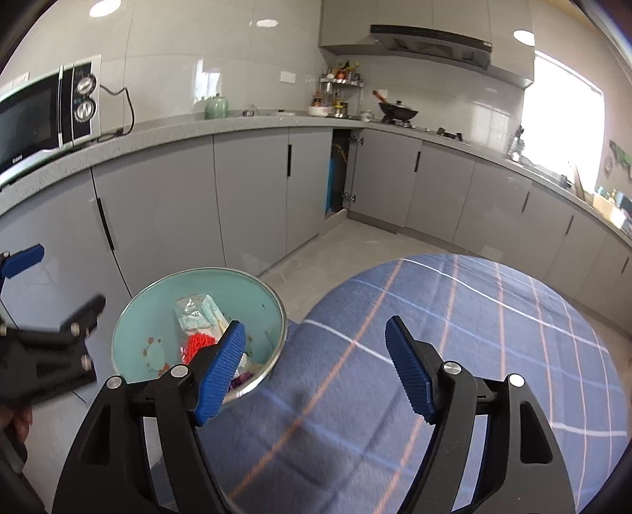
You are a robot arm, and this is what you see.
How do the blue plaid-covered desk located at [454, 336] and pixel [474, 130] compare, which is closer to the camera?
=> blue plaid-covered desk located at [454, 336]
